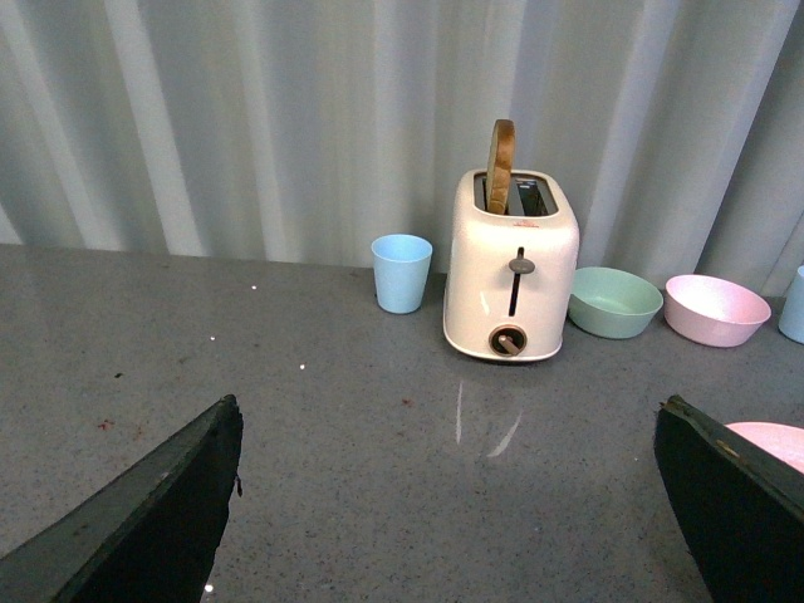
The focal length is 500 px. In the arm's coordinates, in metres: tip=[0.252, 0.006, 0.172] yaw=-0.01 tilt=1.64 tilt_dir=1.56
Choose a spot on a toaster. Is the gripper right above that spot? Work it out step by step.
Toaster: pixel (511, 260)
Going straight down, the gripper lands: below the picture
Offset right in the picture ≈ 0.101 m
Offset up in the picture ≈ 0.367 m
Picture right, in the arm's axes = (cos(yaw), sin(yaw)) = (cos(-0.01), sin(-0.01)) = (1.000, -0.010)
Picture up, in the arm's axes = (-sin(yaw), cos(yaw)) = (0.010, 1.000)
Move = offset right × picture right + offset up × picture up = 0.101 × (1.000, -0.010) + 0.367 × (0.010, 1.000) = (0.105, 0.366) m
Target = tip + move = (0.252, 0.006) + (0.105, 0.366) = (0.357, 0.372) m
Distance to move = √(0.105² + 0.366²) = 0.381 m
Lined up (within 0.02 m)? 0.381 ≥ 0.02, so no
